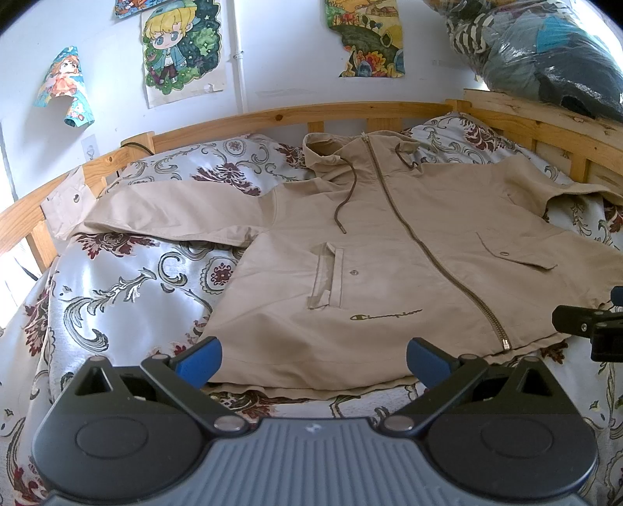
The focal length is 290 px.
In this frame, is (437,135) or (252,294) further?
(437,135)

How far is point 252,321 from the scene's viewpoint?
27.6cm

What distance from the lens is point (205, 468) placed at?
44 mm

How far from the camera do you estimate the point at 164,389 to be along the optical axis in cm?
7.0

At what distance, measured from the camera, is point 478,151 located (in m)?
0.62

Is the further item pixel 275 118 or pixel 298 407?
pixel 275 118

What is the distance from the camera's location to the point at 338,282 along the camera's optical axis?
1.158 feet

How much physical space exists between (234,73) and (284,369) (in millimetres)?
832

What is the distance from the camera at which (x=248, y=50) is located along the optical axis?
65.8 cm

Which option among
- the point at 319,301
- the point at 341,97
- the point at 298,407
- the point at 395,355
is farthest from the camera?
the point at 341,97

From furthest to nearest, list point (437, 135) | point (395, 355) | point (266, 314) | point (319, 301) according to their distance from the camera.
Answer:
1. point (437, 135)
2. point (319, 301)
3. point (266, 314)
4. point (395, 355)

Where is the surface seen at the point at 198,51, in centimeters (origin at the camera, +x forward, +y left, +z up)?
(62.4, 34.3, 64.8)

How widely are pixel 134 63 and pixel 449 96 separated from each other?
3.522 feet

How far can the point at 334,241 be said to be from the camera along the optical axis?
0.45 meters

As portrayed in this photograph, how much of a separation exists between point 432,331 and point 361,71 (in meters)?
0.85

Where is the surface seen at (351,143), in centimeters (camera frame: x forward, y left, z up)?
(57.8, -8.0, 27.2)

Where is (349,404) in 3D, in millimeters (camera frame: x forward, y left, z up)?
(214, -28, -108)

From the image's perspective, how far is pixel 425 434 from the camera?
0.06 m

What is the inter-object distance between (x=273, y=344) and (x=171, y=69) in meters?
0.86

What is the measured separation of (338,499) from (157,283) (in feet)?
1.06

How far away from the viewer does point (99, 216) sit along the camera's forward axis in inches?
15.57

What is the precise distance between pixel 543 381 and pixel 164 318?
317 mm
